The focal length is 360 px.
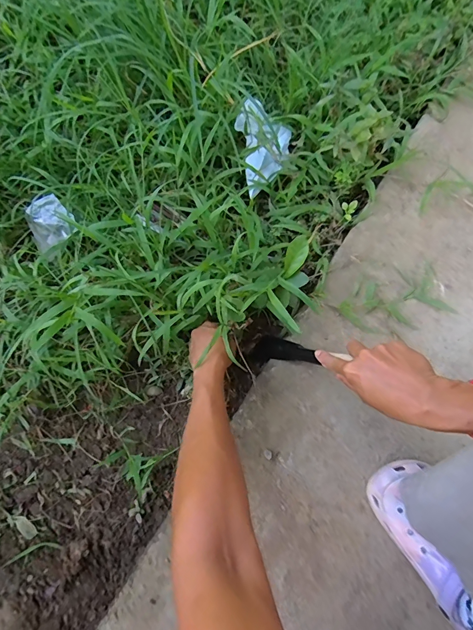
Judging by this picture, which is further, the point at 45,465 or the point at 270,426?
the point at 45,465

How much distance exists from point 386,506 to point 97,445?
437mm

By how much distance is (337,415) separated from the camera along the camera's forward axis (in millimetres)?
518

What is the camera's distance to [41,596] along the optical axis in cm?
55.2

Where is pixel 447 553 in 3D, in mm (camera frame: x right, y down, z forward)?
(225, 255, 385)

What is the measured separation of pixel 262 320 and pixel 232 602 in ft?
1.340

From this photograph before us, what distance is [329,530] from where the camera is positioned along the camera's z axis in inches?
18.94

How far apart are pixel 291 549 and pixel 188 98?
2.219 feet

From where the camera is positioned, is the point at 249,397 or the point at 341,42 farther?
the point at 341,42

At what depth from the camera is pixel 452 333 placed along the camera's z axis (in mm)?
538

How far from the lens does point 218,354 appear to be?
459 millimetres

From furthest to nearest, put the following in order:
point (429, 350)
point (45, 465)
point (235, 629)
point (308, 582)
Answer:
point (45, 465) → point (429, 350) → point (308, 582) → point (235, 629)

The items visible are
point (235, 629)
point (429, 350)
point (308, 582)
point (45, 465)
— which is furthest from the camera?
point (45, 465)

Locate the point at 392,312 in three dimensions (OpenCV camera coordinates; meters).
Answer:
(0.234, -0.003, 0.542)

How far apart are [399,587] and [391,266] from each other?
0.441 m

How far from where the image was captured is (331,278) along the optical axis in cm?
56.1

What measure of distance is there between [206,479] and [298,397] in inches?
9.74

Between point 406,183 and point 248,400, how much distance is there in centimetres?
43.3

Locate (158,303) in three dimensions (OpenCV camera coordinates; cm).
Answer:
(-11.4, -1.6, 52.7)

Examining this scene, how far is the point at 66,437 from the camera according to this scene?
1.959 feet

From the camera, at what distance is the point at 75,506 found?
57.5cm

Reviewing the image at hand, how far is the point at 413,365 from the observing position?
363mm

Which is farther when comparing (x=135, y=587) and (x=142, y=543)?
(x=142, y=543)
